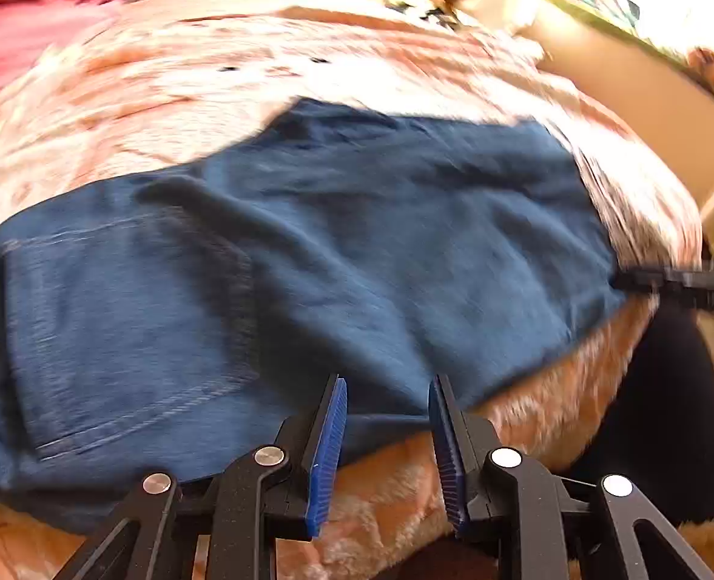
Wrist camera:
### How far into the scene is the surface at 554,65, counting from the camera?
Approximately 1430 millimetres.

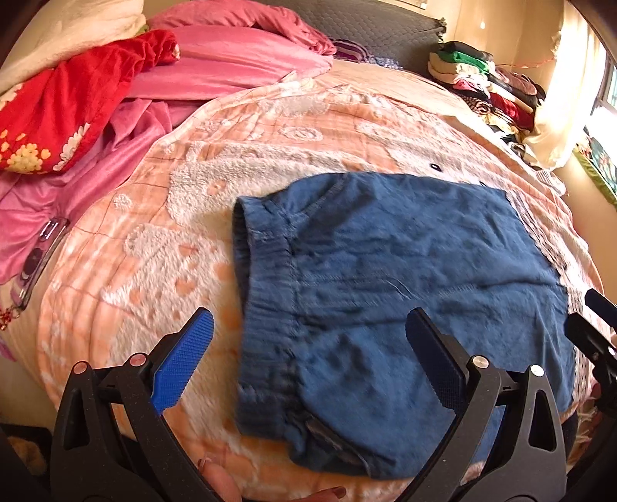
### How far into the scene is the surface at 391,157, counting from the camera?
Approximately 337 millimetres.

